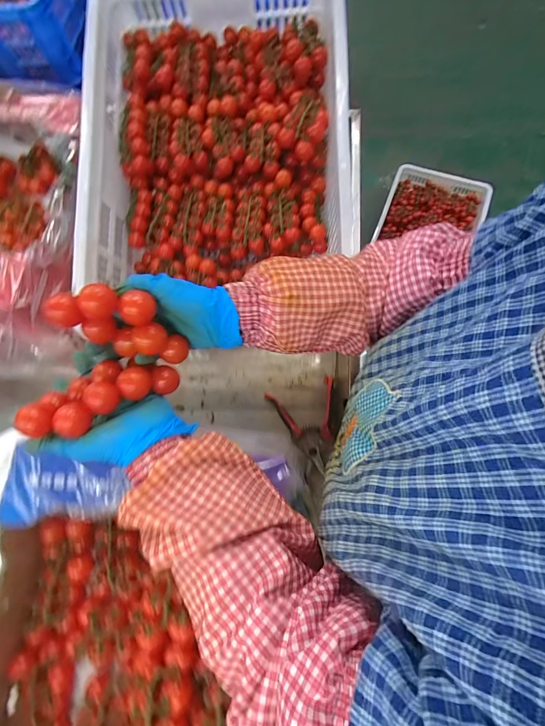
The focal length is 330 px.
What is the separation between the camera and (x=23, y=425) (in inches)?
10.22

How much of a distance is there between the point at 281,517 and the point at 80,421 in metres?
0.18

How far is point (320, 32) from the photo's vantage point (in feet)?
1.99

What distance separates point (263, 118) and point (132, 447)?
2.007 ft

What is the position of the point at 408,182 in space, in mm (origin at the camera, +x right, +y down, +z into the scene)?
(660, -875, 1580)

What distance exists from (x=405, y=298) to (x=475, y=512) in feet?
0.66

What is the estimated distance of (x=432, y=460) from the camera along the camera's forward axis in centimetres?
18.0

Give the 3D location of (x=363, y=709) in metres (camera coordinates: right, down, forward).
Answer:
(0.043, 0.164, 0.154)

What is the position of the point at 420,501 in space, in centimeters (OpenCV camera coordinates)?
(8.0, 7.5, 17.7)

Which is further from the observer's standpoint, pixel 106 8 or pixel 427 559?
pixel 106 8

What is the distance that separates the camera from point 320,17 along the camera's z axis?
59.4cm

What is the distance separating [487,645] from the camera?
0.12 meters

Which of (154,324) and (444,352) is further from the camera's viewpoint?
(154,324)

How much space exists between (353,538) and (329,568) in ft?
0.19

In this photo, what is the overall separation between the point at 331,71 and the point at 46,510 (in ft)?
2.58

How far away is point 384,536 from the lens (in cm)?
19.9

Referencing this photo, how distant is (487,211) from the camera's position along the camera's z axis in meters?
1.49

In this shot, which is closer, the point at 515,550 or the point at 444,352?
the point at 515,550

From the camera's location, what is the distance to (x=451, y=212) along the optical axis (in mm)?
1523

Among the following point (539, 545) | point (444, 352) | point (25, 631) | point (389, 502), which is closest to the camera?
point (539, 545)

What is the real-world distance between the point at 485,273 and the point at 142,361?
28.0 cm

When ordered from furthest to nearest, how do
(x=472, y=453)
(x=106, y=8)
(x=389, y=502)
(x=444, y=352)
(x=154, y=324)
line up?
(x=106, y=8) → (x=154, y=324) → (x=444, y=352) → (x=389, y=502) → (x=472, y=453)

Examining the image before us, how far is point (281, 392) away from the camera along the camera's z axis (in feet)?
1.95
